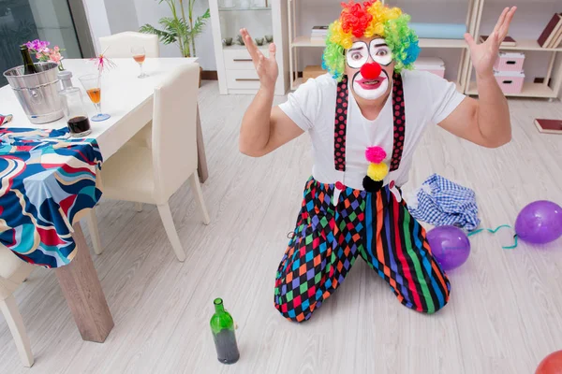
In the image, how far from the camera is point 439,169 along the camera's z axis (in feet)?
8.20

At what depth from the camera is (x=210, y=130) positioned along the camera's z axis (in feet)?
10.3

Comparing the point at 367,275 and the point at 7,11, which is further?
the point at 7,11

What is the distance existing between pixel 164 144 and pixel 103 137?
22 centimetres

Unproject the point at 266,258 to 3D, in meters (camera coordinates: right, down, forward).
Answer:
(-0.06, 0.30, 1.91)

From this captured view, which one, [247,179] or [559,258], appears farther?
[247,179]

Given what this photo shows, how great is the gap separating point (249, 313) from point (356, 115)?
810 millimetres

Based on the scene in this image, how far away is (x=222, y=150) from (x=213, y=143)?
0.13 m

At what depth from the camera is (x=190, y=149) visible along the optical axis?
6.19ft

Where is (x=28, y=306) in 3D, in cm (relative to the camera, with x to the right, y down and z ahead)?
(-97, 46, 173)

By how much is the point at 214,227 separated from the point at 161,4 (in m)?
2.58

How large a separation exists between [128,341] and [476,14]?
297 cm

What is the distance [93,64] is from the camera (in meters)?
2.38

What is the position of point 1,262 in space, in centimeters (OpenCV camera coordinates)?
(-82, 22, 131)

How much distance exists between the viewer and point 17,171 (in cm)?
123

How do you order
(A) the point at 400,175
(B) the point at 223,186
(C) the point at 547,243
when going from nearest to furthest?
(A) the point at 400,175
(C) the point at 547,243
(B) the point at 223,186

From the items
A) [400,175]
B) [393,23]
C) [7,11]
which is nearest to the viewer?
[393,23]

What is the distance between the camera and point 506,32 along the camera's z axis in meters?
1.17

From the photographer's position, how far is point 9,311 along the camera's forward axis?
4.52 ft

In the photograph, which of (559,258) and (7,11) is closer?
(559,258)

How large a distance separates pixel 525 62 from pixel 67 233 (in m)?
3.52

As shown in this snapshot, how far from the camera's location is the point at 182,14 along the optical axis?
374cm

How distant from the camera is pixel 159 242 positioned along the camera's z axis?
6.73 ft
